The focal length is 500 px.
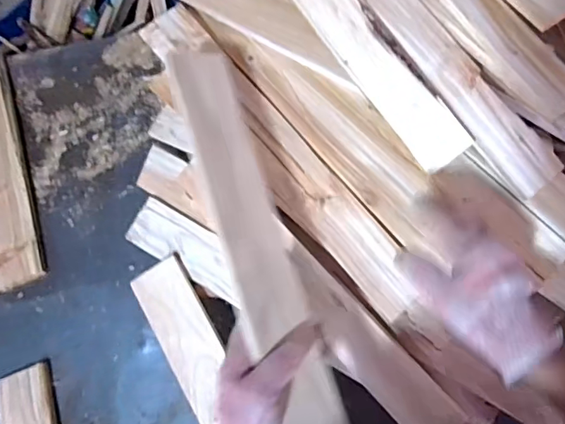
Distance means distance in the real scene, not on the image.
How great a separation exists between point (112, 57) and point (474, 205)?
731mm

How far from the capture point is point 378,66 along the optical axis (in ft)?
1.856

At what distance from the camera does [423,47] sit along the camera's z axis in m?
0.569

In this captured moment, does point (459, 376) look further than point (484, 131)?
Yes

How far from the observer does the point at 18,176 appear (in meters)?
0.907

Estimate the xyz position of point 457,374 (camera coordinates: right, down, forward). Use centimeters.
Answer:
(22.1, 20.2, 62.7)

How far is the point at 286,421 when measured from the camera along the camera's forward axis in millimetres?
465

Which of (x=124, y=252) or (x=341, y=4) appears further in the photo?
(x=124, y=252)

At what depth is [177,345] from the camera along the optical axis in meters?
0.706

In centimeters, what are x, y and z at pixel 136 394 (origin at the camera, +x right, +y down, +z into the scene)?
(-19.4, 24.8, 75.9)

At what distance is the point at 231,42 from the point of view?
665 mm

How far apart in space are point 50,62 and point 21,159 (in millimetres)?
200

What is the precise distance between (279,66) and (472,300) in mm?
391

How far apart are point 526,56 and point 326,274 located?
36.3cm

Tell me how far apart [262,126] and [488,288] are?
0.345 metres

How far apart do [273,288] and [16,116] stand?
67.9 centimetres

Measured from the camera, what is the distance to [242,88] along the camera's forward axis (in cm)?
64.7

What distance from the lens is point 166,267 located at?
0.727 metres

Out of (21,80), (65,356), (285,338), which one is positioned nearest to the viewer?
(285,338)

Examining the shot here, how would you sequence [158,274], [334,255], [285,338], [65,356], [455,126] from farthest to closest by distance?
[65,356] > [158,274] > [334,255] > [455,126] > [285,338]

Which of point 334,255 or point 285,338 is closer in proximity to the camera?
point 285,338

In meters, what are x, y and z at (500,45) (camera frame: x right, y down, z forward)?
(0.263, -0.201, 0.563)

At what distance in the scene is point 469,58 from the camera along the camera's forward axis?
1.865 ft
